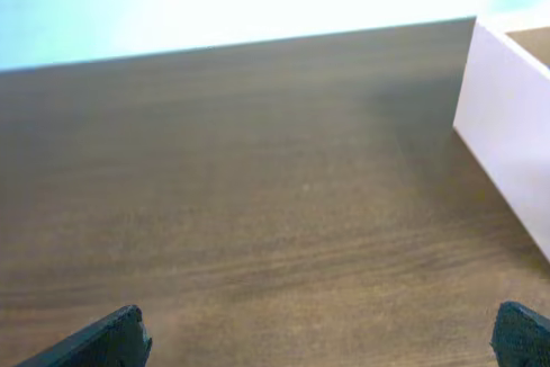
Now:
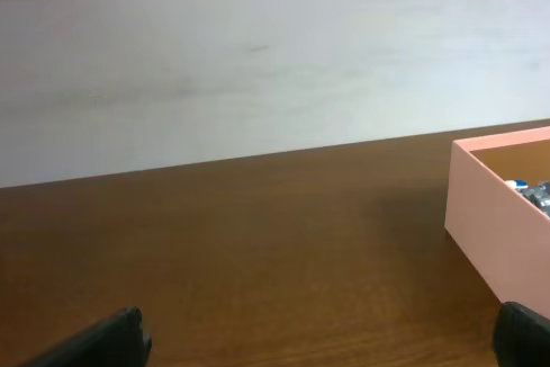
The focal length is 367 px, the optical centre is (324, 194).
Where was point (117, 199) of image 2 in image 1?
[81, 90]
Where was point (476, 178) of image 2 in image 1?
[501, 63]
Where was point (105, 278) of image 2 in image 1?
[71, 177]
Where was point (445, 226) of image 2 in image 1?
[454, 125]
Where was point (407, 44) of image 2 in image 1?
out of view
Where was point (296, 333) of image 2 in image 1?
[284, 237]
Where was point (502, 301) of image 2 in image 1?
[512, 206]
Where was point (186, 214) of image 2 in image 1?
[160, 107]
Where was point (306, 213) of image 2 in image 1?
[297, 107]
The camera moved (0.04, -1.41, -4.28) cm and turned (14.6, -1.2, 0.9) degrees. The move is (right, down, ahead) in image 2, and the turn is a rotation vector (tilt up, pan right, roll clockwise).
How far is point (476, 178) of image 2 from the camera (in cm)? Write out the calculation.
Match in image 1: (501, 63)
Lens distortion: small
Without the rotation = (501, 63) rotated by (-14.6, 1.2, -0.9) degrees = (499, 158)
Disparity in x = 499 − 476 = 23 px
Pixels from centre = 499 − 324 = 175 px
Depth = (focal length × move right − pixels from centre × move ahead) ÷ disparity = (367 × 0.04 − 175 × (-4.28)) ÷ 23 = (14.68 − (-749)) ÷ 23 = 763.68 ÷ 23 = 33.2 cm
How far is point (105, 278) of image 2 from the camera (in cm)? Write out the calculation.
Match in image 1: (71, 177)
Lens distortion: small
Without the rotation = (71, 177) rotated by (-14.6, 1.2, -0.9) degrees = (77, 275)
Disparity in x = 77 − 105 = -28 px
Pixels from centre = 77 − 324 = -247 px
Depth = (focal length × move right − pixels from centre × move ahead) ÷ disparity = (367 × 0.04 − (-247) × (-4.28)) ÷ (-28) = (14.68 − 1057.16) ÷ (-28) = -1042.48 ÷ (-28) = 37.2 cm
